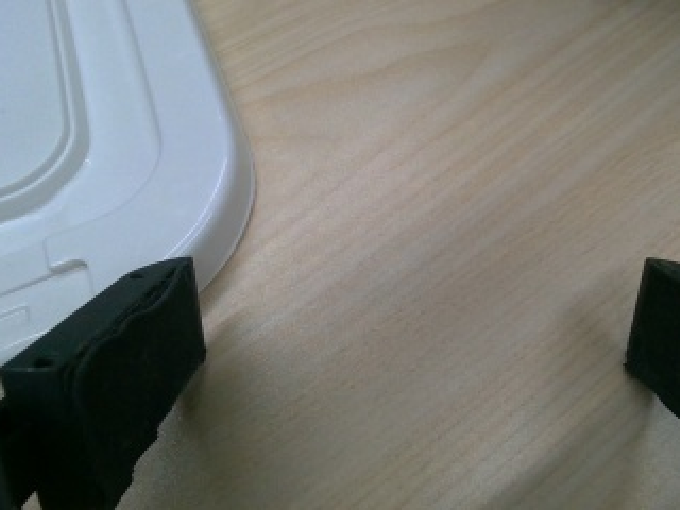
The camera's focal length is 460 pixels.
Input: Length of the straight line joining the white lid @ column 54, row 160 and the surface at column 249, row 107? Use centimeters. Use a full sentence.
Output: Between the white lid @ column 54, row 160 and the surface at column 249, row 107, the distance is 5.0 centimetres.
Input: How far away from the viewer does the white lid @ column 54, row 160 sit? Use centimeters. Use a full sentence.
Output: Looking through the camera, the white lid @ column 54, row 160 is about 11.6 centimetres away.
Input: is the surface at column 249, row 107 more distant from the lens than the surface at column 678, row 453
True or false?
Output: True
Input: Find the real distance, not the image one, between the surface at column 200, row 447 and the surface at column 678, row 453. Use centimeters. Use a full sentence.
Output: The estimated distance from the surface at column 678, row 453 to the surface at column 200, row 447 is 9.5 centimetres.
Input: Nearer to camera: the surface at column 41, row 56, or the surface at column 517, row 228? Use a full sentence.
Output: Of the surface at column 517, row 228 and the surface at column 41, row 56, the one nearer the lens is the surface at column 517, row 228.
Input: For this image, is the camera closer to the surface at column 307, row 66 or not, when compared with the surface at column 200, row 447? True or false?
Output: False
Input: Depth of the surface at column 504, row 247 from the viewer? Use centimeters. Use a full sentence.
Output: The surface at column 504, row 247 is at a depth of 10.8 centimetres.
